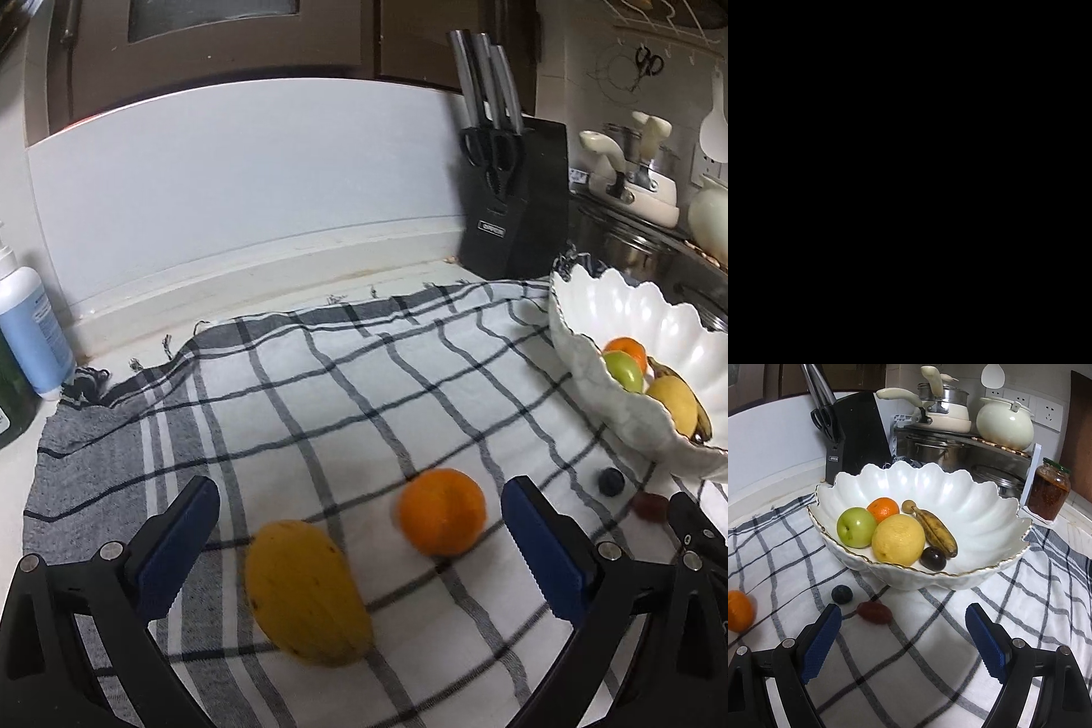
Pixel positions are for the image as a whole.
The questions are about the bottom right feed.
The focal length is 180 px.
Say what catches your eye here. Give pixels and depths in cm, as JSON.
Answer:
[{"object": "green apple", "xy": [856, 527], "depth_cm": 19.1}]

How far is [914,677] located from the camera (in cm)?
11.9

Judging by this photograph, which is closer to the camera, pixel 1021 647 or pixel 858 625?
pixel 1021 647

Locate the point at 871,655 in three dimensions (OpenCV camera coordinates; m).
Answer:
(-0.032, 0.092, 0.131)

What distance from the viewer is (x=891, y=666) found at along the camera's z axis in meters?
0.126

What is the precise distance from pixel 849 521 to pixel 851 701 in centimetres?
17.5

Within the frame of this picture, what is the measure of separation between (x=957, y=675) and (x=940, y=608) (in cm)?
7.0

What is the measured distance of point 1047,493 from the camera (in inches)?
12.83

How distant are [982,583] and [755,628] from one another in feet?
0.861

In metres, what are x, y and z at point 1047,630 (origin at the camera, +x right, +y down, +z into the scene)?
(0.158, 0.094, 0.148)

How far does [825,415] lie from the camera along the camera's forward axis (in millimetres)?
272

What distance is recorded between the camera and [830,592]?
0.577 ft

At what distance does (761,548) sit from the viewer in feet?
0.711

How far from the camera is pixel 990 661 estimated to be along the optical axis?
0.067 m

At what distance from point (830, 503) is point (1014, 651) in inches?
9.87

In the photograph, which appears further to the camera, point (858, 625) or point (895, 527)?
point (895, 527)

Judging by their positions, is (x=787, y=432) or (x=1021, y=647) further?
(x=787, y=432)

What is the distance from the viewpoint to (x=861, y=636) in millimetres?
144
